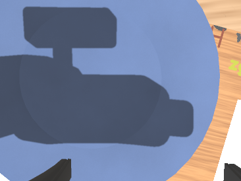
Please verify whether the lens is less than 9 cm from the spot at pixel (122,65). No
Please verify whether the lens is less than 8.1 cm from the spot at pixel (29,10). No
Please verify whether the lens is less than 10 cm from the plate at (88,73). No
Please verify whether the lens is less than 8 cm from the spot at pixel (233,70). No
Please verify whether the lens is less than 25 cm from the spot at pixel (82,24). Yes
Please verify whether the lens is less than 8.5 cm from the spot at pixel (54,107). No
